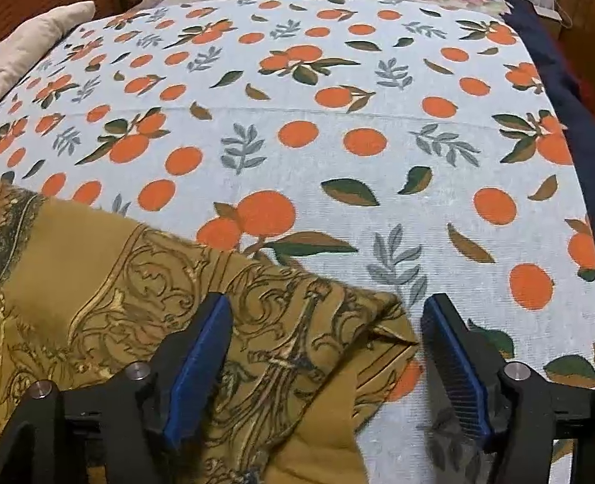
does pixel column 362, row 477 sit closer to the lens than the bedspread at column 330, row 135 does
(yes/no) Yes.
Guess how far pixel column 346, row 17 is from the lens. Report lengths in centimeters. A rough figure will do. Approximately 26 centimeters.
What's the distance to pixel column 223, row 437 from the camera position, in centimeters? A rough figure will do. Approximately 9 centimeters.
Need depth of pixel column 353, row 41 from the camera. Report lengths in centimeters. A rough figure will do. Approximately 23 centimeters.
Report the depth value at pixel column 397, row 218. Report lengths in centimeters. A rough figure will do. Approximately 15 centimeters.
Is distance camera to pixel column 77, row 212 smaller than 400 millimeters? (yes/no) Yes.
